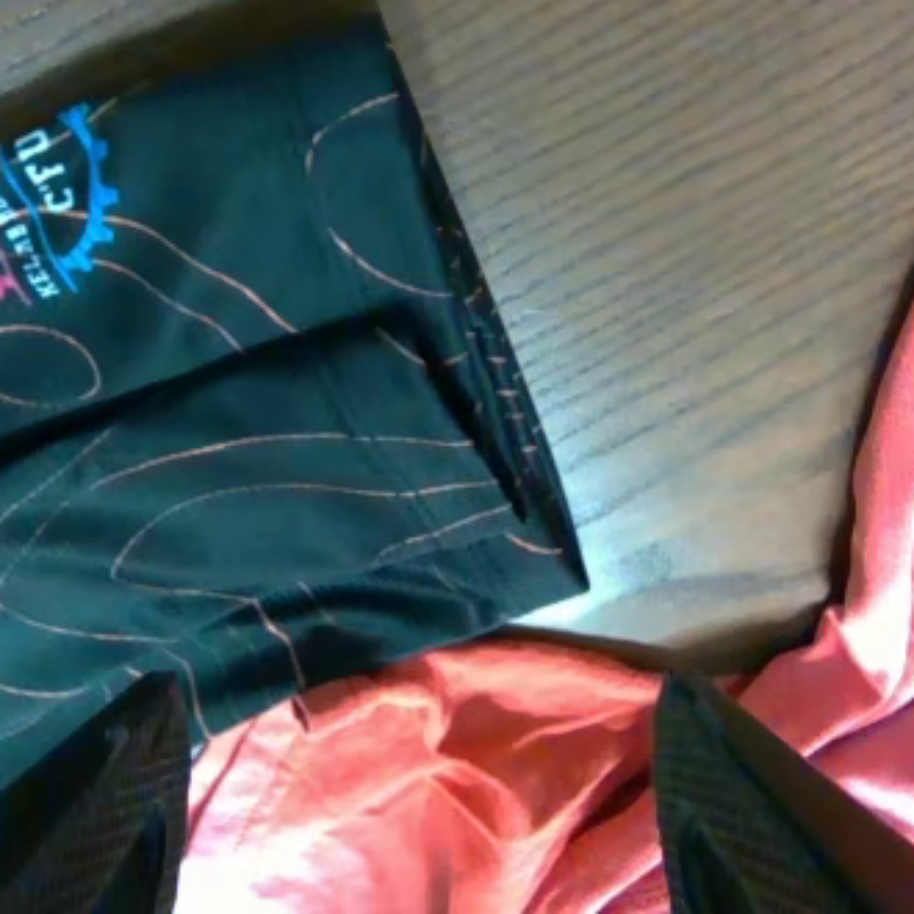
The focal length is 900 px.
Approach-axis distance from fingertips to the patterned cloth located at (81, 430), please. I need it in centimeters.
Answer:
roughly 8.7 centimeters
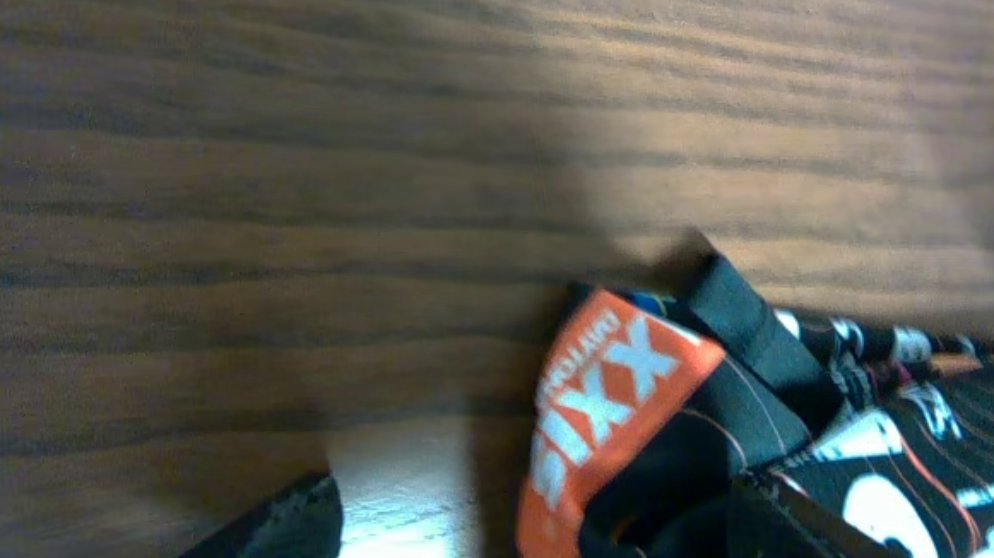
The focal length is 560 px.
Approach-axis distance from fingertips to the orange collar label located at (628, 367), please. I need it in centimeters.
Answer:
roughly 1.4 centimeters
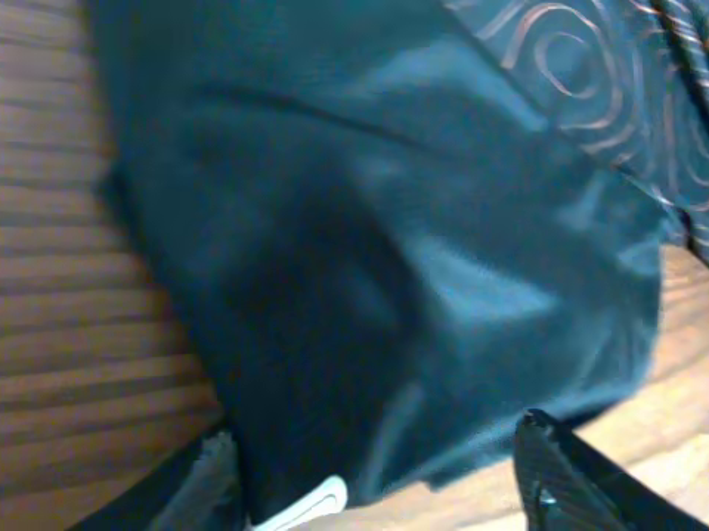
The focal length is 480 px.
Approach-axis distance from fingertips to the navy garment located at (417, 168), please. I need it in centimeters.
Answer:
roughly 5.9 centimeters
